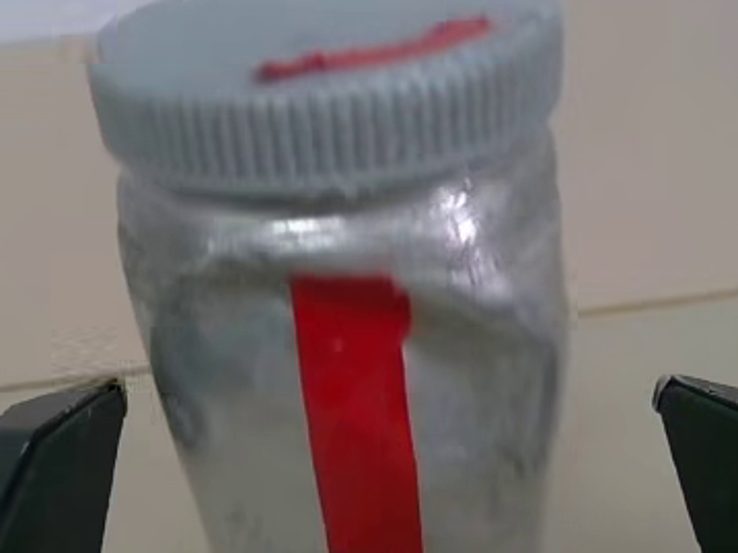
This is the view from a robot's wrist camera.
Operator: Would the jar at (348, 424) be more than 10 cm from the camera in this shot?
Robot: no
Operator: Would the spot at (329, 475) be more than 18 cm from the camera in this shot?
Robot: no
Operator: Would the spot at (443, 292) be more than 3 cm from the camera in this shot?
Robot: yes
Operator: Would the spot at (697, 445) be more than 4 cm from the camera in this shot?
Robot: yes
Operator: Would the spot at (303, 385) be more than 5 cm from the camera in this shot?
Robot: yes
Operator: Would the spot at (385, 416) be more than 3 cm from the camera in this shot?
Robot: yes
